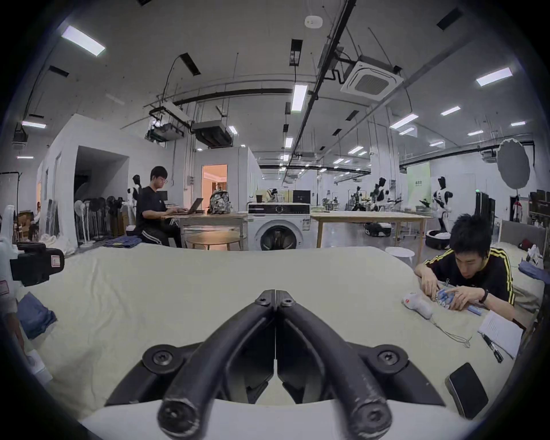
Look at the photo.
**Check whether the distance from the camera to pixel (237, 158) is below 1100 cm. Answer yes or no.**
Yes

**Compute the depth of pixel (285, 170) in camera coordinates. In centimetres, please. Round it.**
~819 cm

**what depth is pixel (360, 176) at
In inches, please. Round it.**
~295 in

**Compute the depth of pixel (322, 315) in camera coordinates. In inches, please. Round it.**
~16 in

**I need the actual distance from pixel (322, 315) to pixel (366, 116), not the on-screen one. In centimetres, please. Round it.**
~695 cm

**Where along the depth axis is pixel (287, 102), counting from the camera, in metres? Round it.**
~5.94 m

